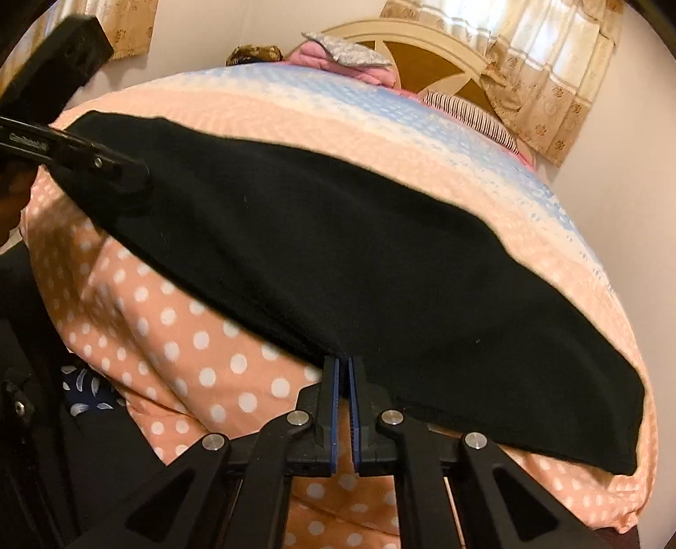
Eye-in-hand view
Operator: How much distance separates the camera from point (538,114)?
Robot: 117.7 centimetres
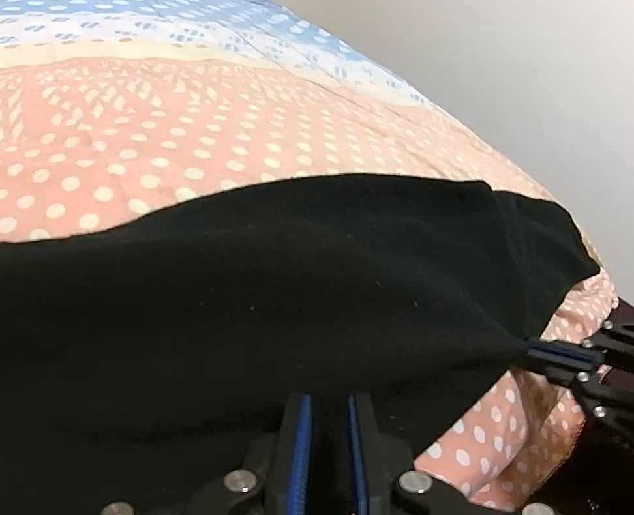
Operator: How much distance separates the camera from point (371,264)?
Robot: 18.3 centimetres
